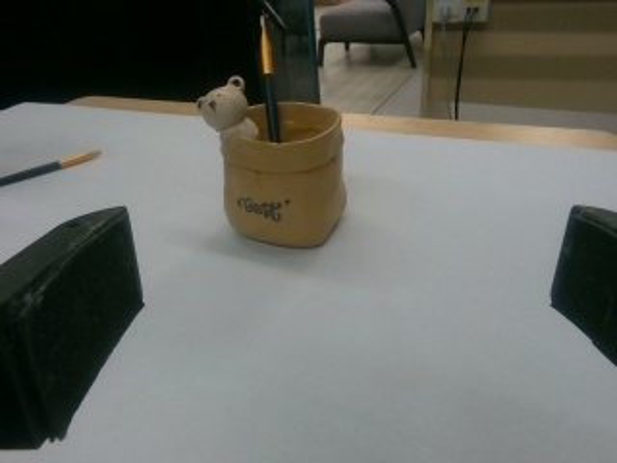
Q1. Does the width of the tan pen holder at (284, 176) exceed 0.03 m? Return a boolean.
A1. True

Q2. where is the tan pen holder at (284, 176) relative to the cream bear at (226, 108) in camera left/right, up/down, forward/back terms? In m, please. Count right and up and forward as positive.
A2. (0.033, -0.038, 0.007)

